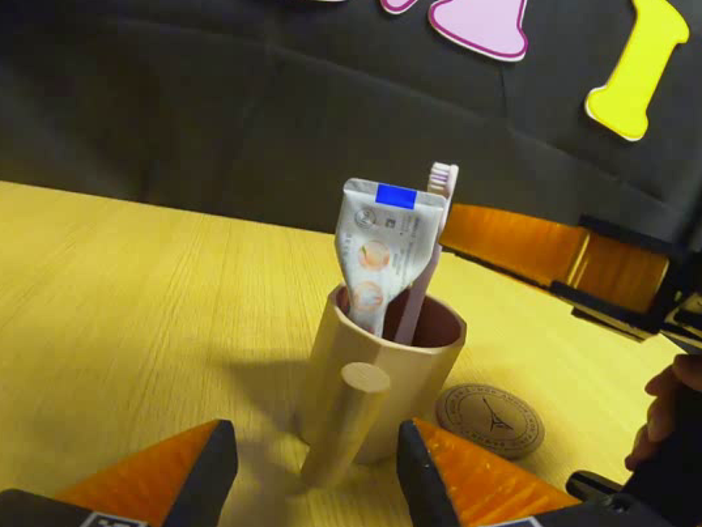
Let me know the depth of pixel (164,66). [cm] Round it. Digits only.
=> 39
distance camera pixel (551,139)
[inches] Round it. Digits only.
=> 22
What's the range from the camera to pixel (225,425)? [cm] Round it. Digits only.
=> 14
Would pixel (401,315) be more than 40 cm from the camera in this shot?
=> No.
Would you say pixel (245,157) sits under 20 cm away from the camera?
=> No.
